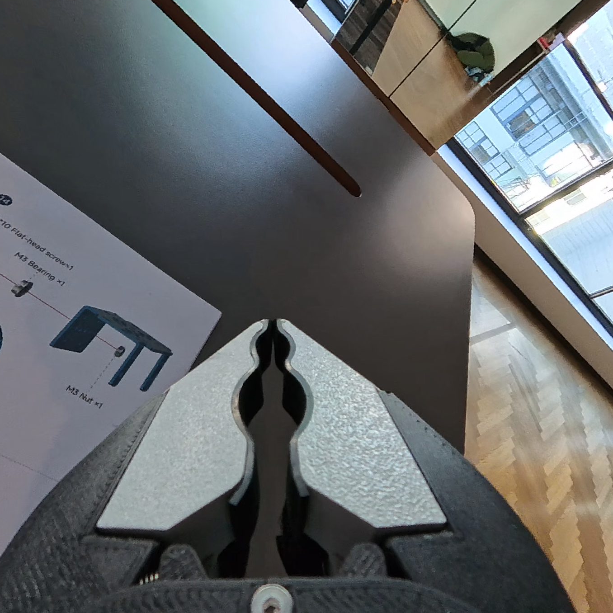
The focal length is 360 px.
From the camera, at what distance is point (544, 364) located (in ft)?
11.728

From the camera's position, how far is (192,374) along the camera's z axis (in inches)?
3.89

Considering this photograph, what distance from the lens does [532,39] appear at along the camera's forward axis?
7.485ft

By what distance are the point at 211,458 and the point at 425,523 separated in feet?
0.141

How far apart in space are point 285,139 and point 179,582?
11.70 inches

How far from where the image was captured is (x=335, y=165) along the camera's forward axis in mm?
324

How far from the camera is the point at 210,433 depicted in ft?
0.258

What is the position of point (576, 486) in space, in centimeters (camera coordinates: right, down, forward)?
(218.6, 150.5, 298.0)

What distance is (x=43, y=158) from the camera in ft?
0.545

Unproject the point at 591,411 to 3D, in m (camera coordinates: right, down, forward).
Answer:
(2.881, 1.120, 3.838)

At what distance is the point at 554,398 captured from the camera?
11.211 feet

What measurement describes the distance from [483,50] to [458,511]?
9.408ft

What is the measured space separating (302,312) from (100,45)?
18.8 cm

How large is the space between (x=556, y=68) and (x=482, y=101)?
0.810m

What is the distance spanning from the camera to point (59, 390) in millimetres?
127

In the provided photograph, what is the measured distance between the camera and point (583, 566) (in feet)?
8.352

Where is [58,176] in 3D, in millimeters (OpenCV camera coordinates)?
(-114, -57, 167)

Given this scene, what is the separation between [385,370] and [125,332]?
169mm
